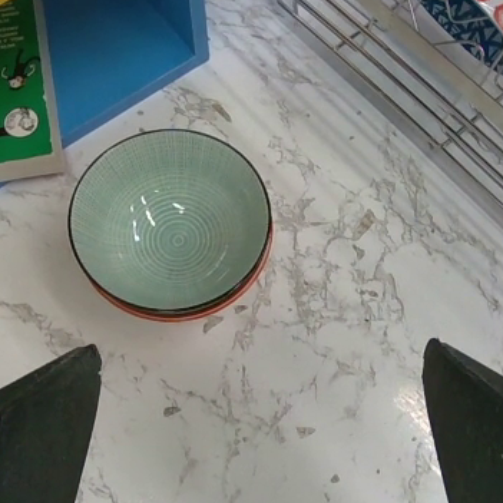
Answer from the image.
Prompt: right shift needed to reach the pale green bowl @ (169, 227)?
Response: No

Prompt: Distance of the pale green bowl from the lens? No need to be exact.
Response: 36 centimeters

